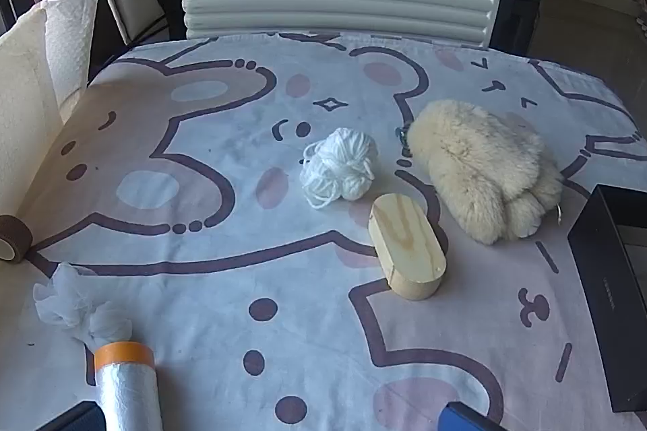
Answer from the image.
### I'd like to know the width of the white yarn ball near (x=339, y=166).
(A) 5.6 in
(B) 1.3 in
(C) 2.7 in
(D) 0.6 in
C

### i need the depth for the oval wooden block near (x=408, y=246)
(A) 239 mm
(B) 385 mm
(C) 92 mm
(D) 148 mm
B

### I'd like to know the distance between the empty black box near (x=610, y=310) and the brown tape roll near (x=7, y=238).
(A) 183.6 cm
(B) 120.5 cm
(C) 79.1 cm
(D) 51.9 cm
D

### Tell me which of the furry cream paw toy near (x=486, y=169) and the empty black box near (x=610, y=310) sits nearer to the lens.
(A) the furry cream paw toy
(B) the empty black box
B

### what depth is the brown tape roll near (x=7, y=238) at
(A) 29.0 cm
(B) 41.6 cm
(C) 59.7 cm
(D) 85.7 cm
B

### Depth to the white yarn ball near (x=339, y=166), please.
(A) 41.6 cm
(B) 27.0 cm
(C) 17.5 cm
A

